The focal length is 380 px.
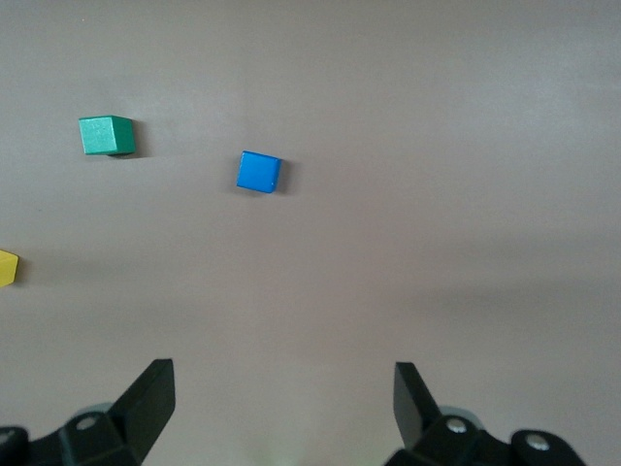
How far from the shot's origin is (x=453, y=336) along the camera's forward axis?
591 millimetres

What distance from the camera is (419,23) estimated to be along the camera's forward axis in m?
0.51

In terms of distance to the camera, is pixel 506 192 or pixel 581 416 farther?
pixel 581 416

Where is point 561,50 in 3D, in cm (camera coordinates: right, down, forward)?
(33.9, -25.1, 50.8)

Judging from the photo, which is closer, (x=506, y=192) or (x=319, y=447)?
(x=506, y=192)

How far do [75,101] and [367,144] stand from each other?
0.44 m

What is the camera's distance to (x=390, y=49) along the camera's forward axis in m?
0.52

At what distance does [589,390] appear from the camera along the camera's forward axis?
59.6 cm

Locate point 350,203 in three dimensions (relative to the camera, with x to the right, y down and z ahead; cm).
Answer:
(5.6, -4.6, 56.2)

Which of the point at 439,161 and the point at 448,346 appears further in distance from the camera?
the point at 448,346

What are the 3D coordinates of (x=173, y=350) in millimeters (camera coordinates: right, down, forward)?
(-232, 194, 621)

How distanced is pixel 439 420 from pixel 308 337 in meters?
0.51

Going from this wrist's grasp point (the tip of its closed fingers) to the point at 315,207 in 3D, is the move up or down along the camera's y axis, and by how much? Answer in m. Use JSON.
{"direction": "up", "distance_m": 0.101}

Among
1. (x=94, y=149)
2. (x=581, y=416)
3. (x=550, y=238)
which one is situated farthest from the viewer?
(x=581, y=416)

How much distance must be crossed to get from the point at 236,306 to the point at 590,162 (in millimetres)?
568

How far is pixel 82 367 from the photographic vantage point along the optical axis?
0.64 metres

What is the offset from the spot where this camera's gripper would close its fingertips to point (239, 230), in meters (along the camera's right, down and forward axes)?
(-0.103, -0.066, 0.414)

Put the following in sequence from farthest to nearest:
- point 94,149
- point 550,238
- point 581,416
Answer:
point 581,416, point 550,238, point 94,149

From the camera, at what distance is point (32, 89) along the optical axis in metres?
0.56

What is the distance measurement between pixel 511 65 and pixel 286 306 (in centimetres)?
47.7

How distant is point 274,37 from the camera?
1.721 feet

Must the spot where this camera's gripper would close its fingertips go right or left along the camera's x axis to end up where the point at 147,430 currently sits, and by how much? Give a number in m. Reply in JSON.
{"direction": "left", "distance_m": 0.045}

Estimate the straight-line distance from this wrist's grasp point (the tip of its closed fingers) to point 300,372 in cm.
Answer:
48.2

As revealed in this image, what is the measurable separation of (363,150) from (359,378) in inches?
14.27

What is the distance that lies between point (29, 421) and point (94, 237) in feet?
1.21

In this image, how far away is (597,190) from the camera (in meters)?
0.54

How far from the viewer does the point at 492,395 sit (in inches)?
23.88
